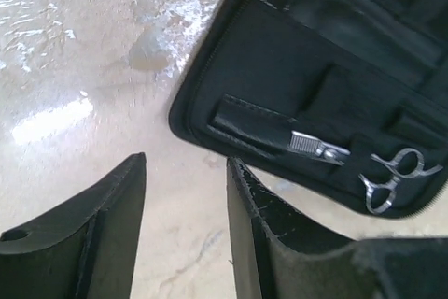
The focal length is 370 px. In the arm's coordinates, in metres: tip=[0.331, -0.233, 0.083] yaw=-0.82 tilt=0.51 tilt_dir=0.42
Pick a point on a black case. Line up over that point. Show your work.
Black case: pixel (352, 37)
Going straight down, the gripper lands at: (167, 98)
Gap right in the image ≈ 0.112 m
Gap up in the image ≈ 0.035 m
Image right, in the arm's axes = (cos(yaw), sin(yaw)) = (cos(-0.82), sin(-0.82)) = (0.682, -0.731)
Image up, in the arm's axes = (-sin(yaw), cos(yaw)) = (0.731, 0.682)
Move = gap right × image right + gap up × image up = 0.112 × (0.682, -0.731) + 0.035 × (0.731, 0.682) = (0.102, -0.058) m
New position = tip + move = (0.331, -0.233) + (0.102, -0.058) = (0.433, -0.291) m
Length of the move = √(0.102² + (-0.058)²) = 0.117 m
Lined up before the move (within 0.02 m)? 0.117 ≥ 0.02, so no
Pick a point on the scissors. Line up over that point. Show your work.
Scissors: pixel (304, 145)
Going straight down, the gripper lands at: (167, 98)
Gap right in the image ≈ 0.087 m
Gap up in the image ≈ -0.033 m
Image right, in the arm's axes = (cos(yaw), sin(yaw)) = (cos(-0.82), sin(-0.82)) = (0.682, -0.731)
Image up, in the arm's axes = (-sin(yaw), cos(yaw)) = (0.731, 0.682)
Move = gap right × image right + gap up × image up = 0.087 × (0.682, -0.731) + (-0.033) × (0.731, 0.682) = (0.035, -0.086) m
New position = tip + move = (0.331, -0.233) + (0.035, -0.086) = (0.366, -0.319) m
Length of the move = √(0.035² + (-0.086)²) = 0.093 m
Lined up before the move (within 0.02 m)? 0.093 ≥ 0.02, so no
